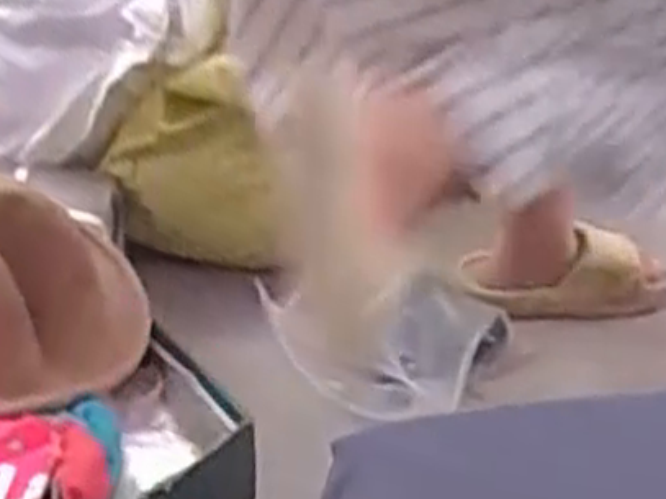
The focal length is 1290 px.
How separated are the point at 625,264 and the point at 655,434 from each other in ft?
2.687

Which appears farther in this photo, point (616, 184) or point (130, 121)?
point (130, 121)

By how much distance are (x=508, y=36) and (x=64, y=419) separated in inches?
18.77

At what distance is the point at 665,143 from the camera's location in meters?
0.955

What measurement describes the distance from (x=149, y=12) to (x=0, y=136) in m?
0.234

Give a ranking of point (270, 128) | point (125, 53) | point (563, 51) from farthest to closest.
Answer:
point (125, 53) → point (270, 128) → point (563, 51)

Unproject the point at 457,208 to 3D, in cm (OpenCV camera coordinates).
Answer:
(13.1, -4.3, 134.9)

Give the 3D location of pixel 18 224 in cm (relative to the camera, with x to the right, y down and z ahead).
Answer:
(-26.3, -2.0, 109.7)

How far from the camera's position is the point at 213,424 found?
111.0 centimetres

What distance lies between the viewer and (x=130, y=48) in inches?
47.13

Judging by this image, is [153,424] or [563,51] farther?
[153,424]

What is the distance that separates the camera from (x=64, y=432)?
1.056 metres

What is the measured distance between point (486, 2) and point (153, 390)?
0.482 metres

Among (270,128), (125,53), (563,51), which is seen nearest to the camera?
(563,51)

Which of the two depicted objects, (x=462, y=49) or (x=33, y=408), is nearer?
(x=462, y=49)

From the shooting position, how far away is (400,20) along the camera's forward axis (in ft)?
3.201

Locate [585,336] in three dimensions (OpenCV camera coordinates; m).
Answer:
(0.268, 0.092, 1.356)

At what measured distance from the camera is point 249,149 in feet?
4.287

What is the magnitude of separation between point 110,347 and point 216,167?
27.1 centimetres

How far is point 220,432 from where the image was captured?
3.625 feet

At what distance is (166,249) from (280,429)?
0.865ft

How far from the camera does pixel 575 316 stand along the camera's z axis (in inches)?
54.38

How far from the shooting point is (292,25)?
0.935m
